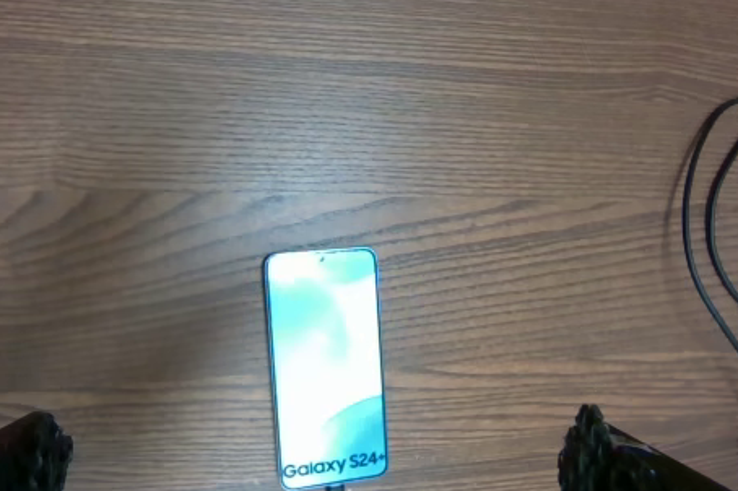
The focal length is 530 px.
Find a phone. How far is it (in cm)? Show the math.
Pixel: (322, 282)
Opposite edges: (319, 251), (335, 483)
Span in the image = √((335 - 319)² + (483 - 251)²) = 233 px
Physical span ≈ 15.6 cm
Depth = focal length × physical span / span in the image = 530 × 15.6 / 233 = 35.5 cm
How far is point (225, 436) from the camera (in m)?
0.346
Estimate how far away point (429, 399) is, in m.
0.377
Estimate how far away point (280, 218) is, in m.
0.349
